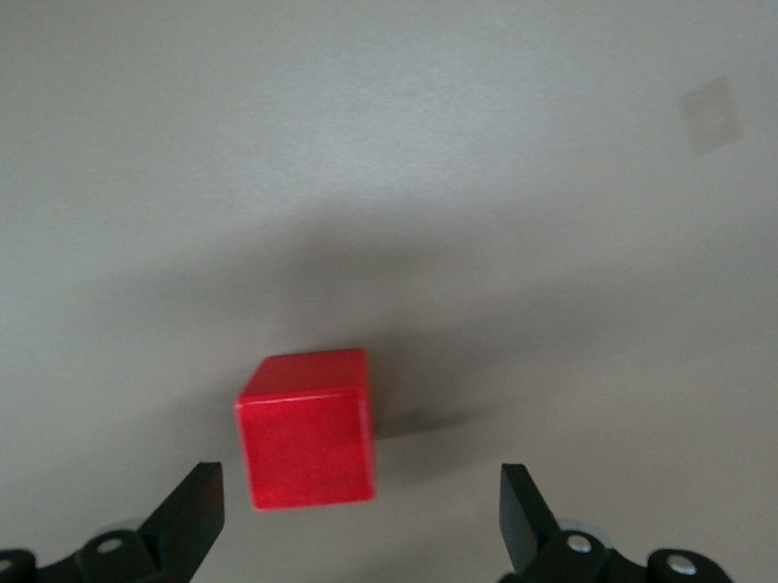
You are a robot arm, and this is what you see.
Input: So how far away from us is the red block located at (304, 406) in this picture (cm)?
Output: Approx. 19.0cm.
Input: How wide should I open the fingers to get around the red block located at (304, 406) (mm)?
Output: Approx. 54mm.
